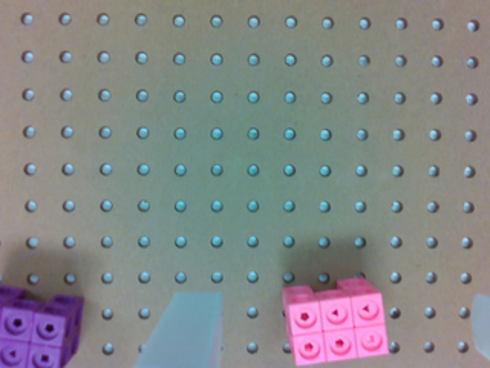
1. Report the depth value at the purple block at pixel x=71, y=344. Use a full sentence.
Relative to the camera, the purple block at pixel x=71, y=344 sits at a depth of 0.311 m.
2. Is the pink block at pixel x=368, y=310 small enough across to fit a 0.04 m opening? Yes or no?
Yes.
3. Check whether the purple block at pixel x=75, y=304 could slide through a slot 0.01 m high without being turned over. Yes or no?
No.
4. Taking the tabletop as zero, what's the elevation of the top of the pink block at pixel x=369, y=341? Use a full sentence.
The top of the pink block at pixel x=369, y=341 is 0.039 m above the tabletop.
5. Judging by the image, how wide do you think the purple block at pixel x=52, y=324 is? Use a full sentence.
The purple block at pixel x=52, y=324 measures 0.023 m across.
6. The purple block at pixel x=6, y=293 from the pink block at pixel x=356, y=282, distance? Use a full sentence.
The straight-line distance between the purple block at pixel x=6, y=293 and the pink block at pixel x=356, y=282 is 0.233 m.
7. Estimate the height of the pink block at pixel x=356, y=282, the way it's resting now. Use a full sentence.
The pink block at pixel x=356, y=282 stands 0.019 m high.
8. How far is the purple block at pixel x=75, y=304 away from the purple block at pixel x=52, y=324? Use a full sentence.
The Euclidean distance from the purple block at pixel x=75, y=304 to the purple block at pixel x=52, y=324 measures 0.024 m.
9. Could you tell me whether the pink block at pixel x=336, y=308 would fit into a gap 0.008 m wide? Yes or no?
No.
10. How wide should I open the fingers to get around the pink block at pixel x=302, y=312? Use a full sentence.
From the image, the width of the pink block at pixel x=302, y=312 is estimated at 0.020 m.
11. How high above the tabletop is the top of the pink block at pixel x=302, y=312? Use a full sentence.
The top of the pink block at pixel x=302, y=312 is 0.040 m above the tabletop.
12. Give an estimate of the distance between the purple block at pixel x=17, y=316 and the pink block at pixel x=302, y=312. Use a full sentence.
distance from the purple block at pixel x=17, y=316 to the pink block at pixel x=302, y=312 is roughly 0.174 m
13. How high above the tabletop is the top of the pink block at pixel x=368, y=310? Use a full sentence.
Measured up from the tabletop, the highest point of the pink block at pixel x=368, y=310 is at 0.040 m.
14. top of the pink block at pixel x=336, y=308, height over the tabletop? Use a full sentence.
The top of the pink block at pixel x=336, y=308 is 0.040 m above the tabletop.
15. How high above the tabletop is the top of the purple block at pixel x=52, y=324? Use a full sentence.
Measured up from the tabletop, the highest point of the purple block at pixel x=52, y=324 is at 0.039 m.
